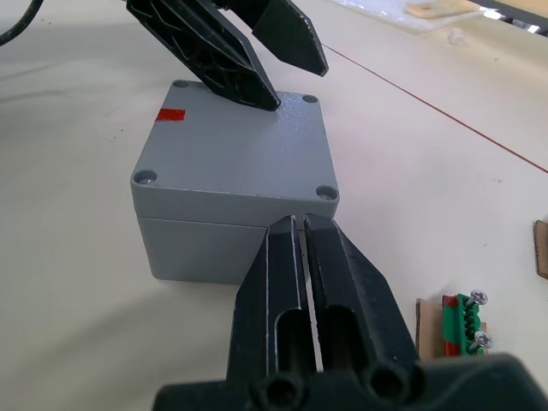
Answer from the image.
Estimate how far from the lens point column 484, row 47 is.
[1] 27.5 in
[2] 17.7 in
2
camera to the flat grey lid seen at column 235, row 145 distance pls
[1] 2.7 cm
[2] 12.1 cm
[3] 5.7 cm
2
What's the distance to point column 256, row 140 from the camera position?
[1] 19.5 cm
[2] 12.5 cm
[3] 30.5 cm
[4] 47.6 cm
2
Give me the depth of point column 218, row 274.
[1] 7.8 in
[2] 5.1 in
2
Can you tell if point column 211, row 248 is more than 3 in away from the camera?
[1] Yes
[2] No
1
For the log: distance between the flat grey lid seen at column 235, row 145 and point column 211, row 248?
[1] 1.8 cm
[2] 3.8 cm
2
